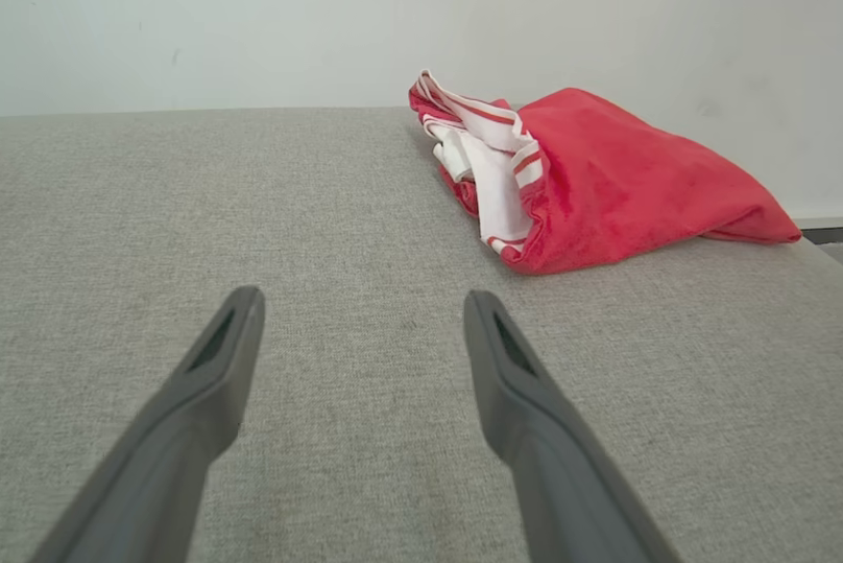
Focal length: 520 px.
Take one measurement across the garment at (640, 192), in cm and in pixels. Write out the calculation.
Physical span ≈ 19.3 cm
Edge pixels: (440, 168), (782, 209)
Apparent span = sqrt((782 - 440)^2 + (209 - 168)^2) = 344 px
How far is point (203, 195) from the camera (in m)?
0.287
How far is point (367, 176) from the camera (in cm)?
31.5
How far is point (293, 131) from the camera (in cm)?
38.0
